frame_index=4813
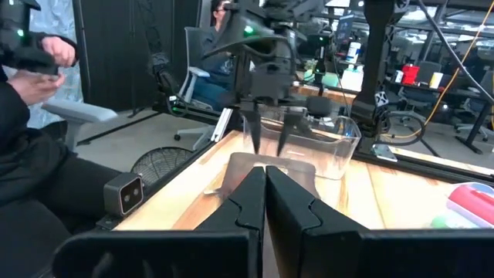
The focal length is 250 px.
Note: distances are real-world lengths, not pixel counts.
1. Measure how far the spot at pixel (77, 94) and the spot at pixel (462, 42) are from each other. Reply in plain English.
5.03 meters
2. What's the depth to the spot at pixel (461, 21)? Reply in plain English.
Looks like 3.58 meters.
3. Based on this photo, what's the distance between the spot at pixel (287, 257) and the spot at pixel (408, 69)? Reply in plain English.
Roughly 4.18 meters.
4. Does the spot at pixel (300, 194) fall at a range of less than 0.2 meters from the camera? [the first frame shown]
Yep.
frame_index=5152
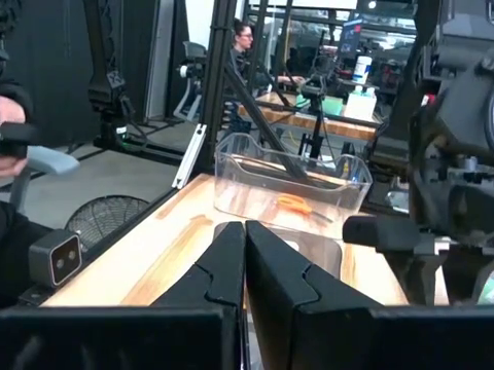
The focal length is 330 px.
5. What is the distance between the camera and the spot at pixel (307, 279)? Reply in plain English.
About 0.07 meters.
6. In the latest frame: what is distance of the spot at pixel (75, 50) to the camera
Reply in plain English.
Somewhere near 2.76 meters.
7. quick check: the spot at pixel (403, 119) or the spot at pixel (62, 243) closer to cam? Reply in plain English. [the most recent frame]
The spot at pixel (62, 243) is closer.
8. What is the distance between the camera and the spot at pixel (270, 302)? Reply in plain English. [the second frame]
It's 0.08 meters away.
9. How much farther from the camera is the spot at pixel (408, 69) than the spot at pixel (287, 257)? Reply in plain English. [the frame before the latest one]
Roughly 3.39 meters.
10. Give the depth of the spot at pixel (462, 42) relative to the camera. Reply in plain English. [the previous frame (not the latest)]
Approximately 3.62 meters.
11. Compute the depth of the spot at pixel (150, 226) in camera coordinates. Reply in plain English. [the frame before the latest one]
Estimated at 0.35 meters.
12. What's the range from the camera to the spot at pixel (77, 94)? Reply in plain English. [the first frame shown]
Maybe 2.41 meters.
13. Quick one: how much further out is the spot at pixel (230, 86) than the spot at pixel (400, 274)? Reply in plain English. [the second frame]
by 0.35 meters
